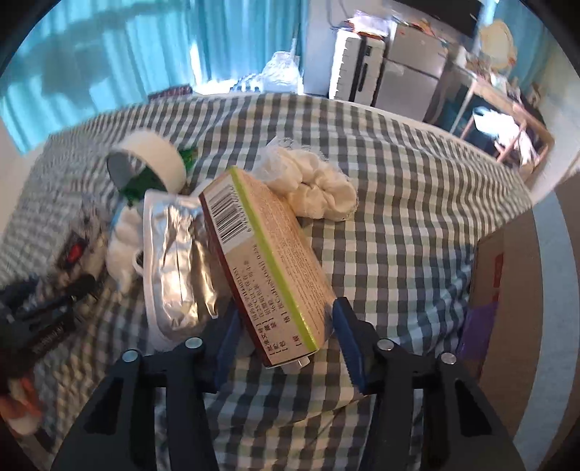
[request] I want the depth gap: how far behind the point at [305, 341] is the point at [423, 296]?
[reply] 7.2 centimetres
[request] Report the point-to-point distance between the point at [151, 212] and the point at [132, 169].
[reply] 12.2 centimetres
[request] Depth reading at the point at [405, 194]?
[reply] 19.3 centimetres
